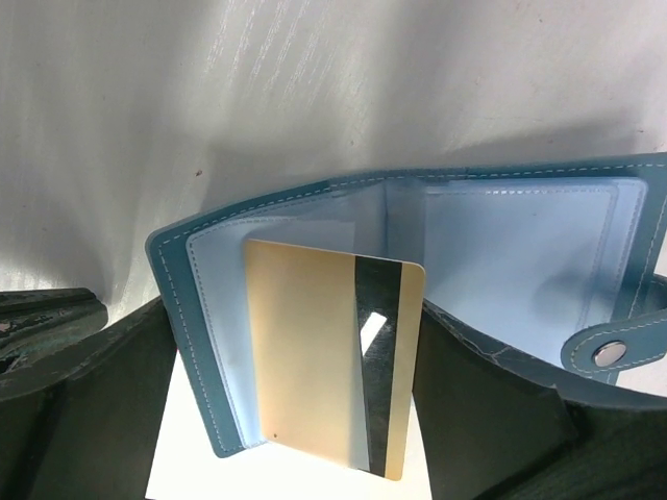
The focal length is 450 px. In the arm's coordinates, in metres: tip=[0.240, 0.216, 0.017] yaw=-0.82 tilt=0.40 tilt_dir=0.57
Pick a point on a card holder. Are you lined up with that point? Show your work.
Card holder: pixel (533, 239)
Where the gripper would land: (287, 302)
Offset right in the image ≈ 0.076 m
Offset up in the image ≈ 0.022 m
Image right, in the arm's axes = (cos(yaw), sin(yaw)) = (cos(-0.82), sin(-0.82)) = (0.682, -0.731)
Image up, in the arm's axes = (-sin(yaw), cos(yaw)) = (0.731, 0.682)
Move = offset right · image right + offset up · image up = 0.076 · (0.682, -0.731) + 0.022 · (0.731, 0.682) = (0.068, -0.041) m
Goal = tip + move = (0.240, 0.216) + (0.068, -0.041) = (0.308, 0.175) m
Distance to move = √(0.068² + (-0.041)²) = 0.079 m
Lined up (within 0.02 m)? 0.079 ≥ 0.02, so no
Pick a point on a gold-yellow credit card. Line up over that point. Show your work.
Gold-yellow credit card: pixel (336, 301)
Where the gripper would land: (287, 302)
Offset right in the image ≈ 0.011 m
Offset up in the image ≈ 0.015 m
Image right, in the arm's axes = (cos(yaw), sin(yaw)) = (cos(-0.82), sin(-0.82)) = (0.682, -0.731)
Image up, in the arm's axes = (-sin(yaw), cos(yaw)) = (0.731, 0.682)
Move = offset right · image right + offset up · image up = 0.011 · (0.682, -0.731) + 0.015 · (0.731, 0.682) = (0.018, 0.002) m
Goal = tip + move = (0.240, 0.216) + (0.018, 0.002) = (0.258, 0.218) m
Distance to move = √(0.018² + 0.002²) = 0.018 m
Lined up already (within 0.02 m)? 0.018 < 0.02, so yes
